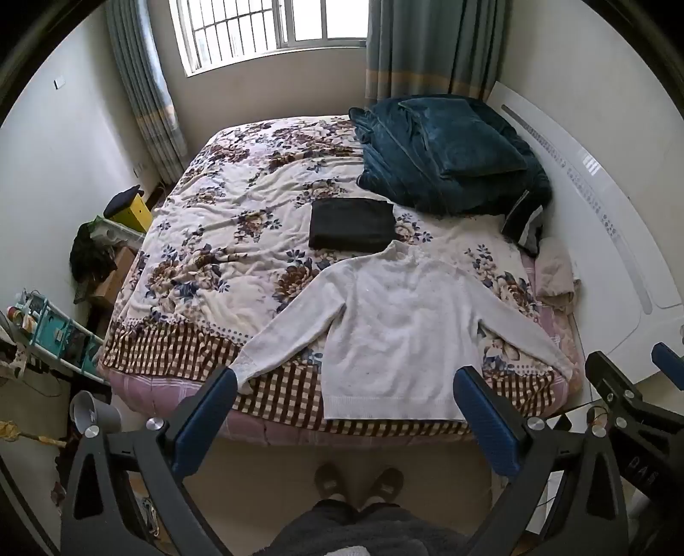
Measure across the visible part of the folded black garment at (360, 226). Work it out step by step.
Actual size: about 29.3 cm
Endpoints: (309, 226), (395, 226)
Size in pixels = 395 - 309 = 86 px
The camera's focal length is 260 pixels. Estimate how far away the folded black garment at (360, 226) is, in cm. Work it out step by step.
Depth = focal length * actual size / size in pixels = 260 * 29.3 / 86 = 88.6 cm
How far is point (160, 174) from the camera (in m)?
1.809
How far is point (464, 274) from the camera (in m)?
0.791
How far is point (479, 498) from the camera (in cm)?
77.4
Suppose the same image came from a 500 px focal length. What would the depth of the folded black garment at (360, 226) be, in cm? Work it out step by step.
Depth = focal length * actual size / size in pixels = 500 * 29.3 / 86 = 170.3 cm
